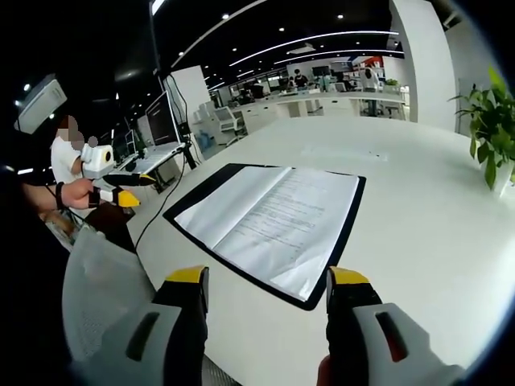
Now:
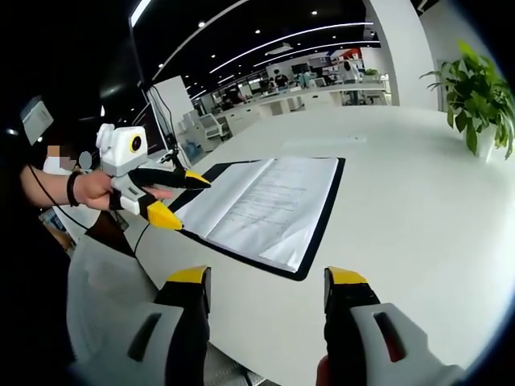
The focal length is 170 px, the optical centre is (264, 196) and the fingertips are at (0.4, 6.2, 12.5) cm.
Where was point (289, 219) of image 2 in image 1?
[305, 242]
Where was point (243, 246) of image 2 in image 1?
[253, 266]
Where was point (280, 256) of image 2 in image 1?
[292, 284]
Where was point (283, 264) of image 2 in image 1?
[294, 294]
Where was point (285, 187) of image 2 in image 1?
[302, 204]
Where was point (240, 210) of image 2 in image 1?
[251, 223]
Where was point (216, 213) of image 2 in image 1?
[226, 223]
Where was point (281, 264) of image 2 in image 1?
[292, 292]
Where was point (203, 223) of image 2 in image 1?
[210, 231]
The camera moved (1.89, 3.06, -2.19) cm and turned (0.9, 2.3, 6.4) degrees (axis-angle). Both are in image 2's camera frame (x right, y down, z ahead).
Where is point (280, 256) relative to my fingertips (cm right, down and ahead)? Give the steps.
Same point in image 1: (292, 284)
Lens distortion: too large to triangulate
Depth: about 21.5 cm
Right of the camera: about 2.2 cm
Down from the camera: about 7.9 cm
Offset = (right, down, depth) - fingertips = (2.2, 7.9, 21.5) - (0.4, 6.2, 12.5) = (1.8, 1.7, 9.0) cm
Would closing now pinch that exact spot? no
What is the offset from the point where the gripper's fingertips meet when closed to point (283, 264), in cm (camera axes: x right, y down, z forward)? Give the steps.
Same point in image 1: (294, 294)
Lens distortion: too large to triangulate
Depth: about 20.8 cm
Right of the camera: about 2.5 cm
Down from the camera: about 8.9 cm
Offset = (right, down, depth) - fingertips = (2.5, 8.9, 20.8) - (0.4, 6.2, 12.5) = (2.1, 2.7, 8.3) cm
Would closing now pinch that exact spot? no
